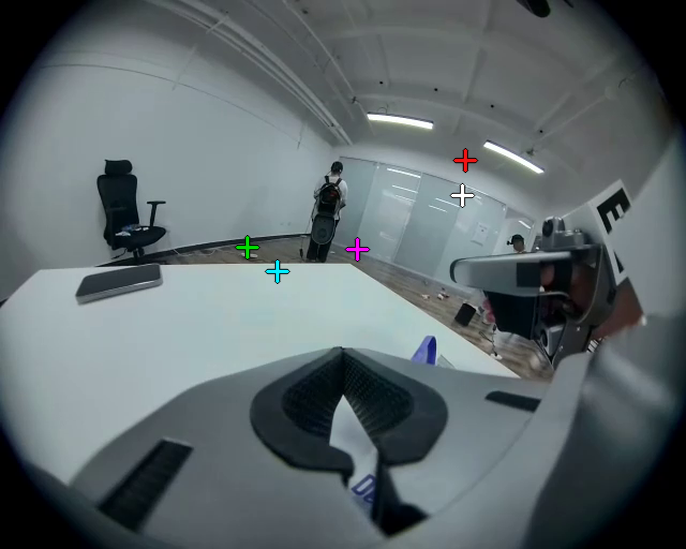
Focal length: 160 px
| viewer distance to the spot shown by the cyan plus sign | 0.34 m |
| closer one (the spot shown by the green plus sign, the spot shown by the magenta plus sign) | the spot shown by the green plus sign |
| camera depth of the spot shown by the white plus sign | 3.05 m |
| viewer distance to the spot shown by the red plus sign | 2.80 m |
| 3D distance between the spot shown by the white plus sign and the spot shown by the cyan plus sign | 4.38 m |
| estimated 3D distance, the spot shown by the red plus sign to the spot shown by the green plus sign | 5.05 m |
